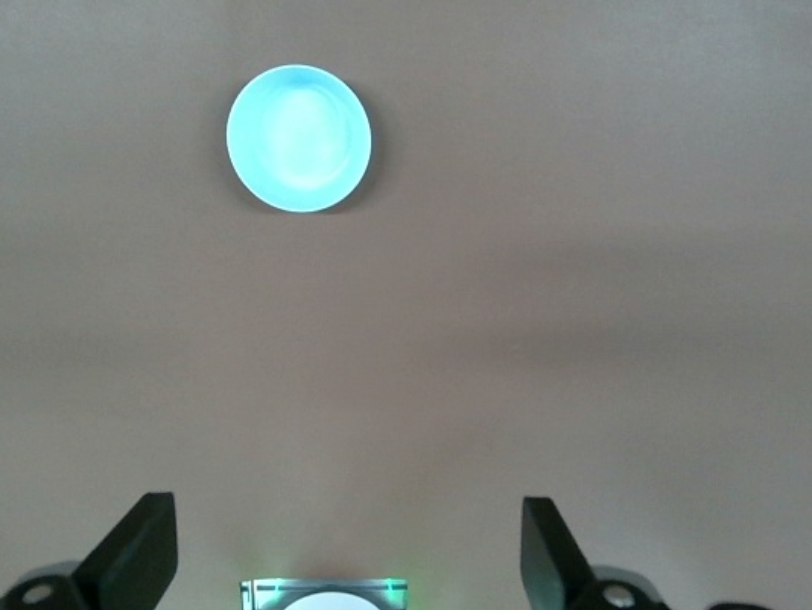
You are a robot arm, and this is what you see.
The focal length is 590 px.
gripper aperture needed for the blue bowl? Round it.
12 centimetres
How far does the camera sit from the blue bowl? Round it.
53 centimetres
